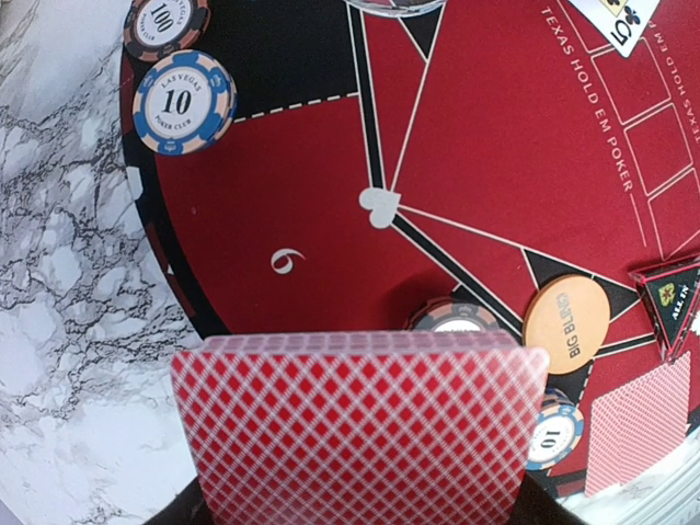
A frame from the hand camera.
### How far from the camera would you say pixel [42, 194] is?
0.143 metres

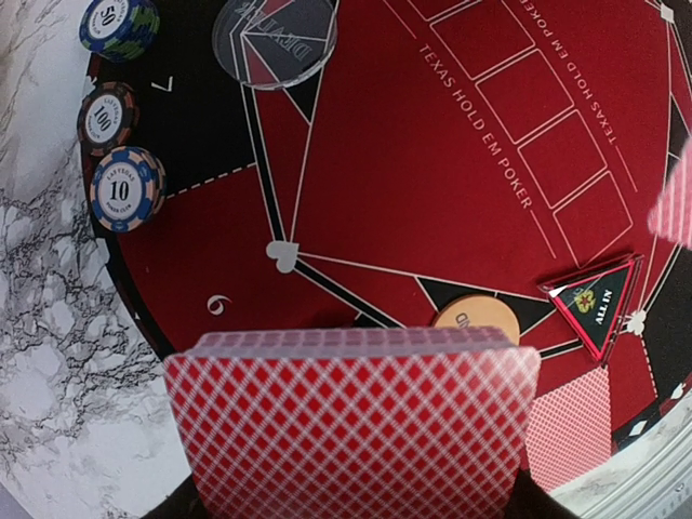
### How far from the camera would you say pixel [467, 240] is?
0.168 metres

